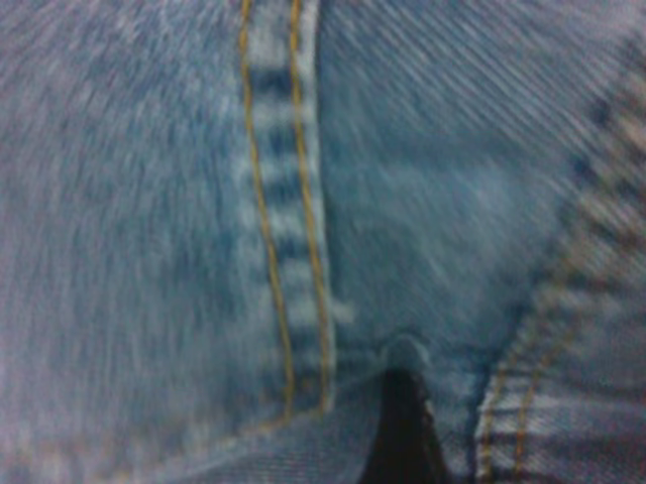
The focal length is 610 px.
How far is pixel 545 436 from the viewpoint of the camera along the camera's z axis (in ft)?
0.321

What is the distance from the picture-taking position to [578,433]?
3.89 inches

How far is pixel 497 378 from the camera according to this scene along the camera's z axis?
153mm
